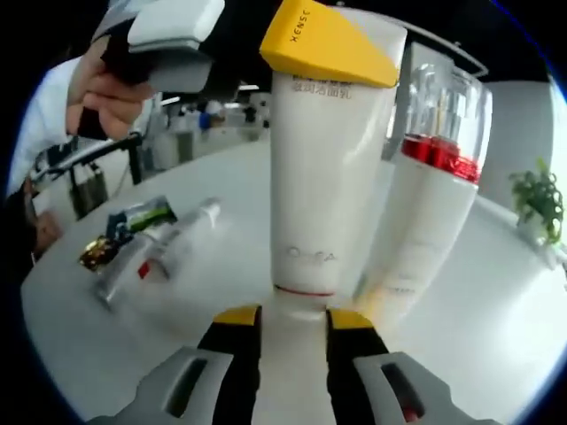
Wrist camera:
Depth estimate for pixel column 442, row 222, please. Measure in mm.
63 mm.

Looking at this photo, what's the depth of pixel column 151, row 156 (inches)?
92.0 in.

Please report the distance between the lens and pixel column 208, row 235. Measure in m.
0.200 m.

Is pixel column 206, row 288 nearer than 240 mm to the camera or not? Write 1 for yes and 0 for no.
1

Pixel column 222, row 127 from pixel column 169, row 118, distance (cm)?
130.3 cm.

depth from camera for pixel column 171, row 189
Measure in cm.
31.6 cm.

